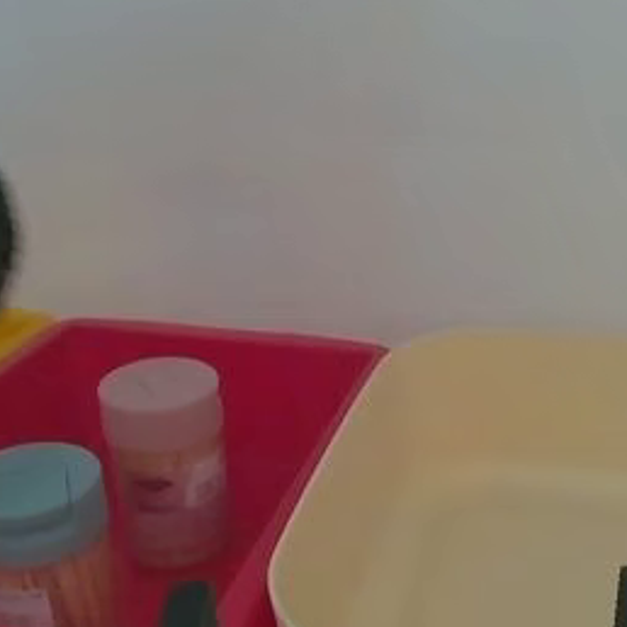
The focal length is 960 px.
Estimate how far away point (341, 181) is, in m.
0.471
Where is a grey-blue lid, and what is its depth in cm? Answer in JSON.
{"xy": [27, 501], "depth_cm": 29.4}
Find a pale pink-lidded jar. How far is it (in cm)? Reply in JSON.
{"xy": [164, 416], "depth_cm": 34.8}
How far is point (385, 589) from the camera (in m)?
0.373
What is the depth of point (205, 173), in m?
0.485
